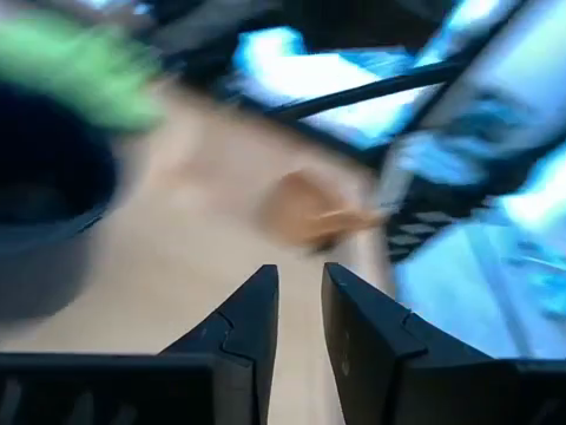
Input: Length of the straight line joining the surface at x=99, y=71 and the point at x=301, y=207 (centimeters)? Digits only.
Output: 34.5
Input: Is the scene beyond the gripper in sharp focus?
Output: No, the scene beyond the gripper is very blurry, while the gripper itself looks much sharper.
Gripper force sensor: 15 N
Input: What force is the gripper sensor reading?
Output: 15 N
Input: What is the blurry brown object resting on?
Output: It is resting on a light tan surface that looks like a tabletop.
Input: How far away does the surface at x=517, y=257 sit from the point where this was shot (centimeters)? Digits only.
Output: 277.4
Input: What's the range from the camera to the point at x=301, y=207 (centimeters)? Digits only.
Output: 50.4
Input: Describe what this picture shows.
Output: A black two-fingered gripper points at a blurry tan surface with a brown object on it, a dark round container and something bright green on the left, and dark bars with bright bluish areas behind.
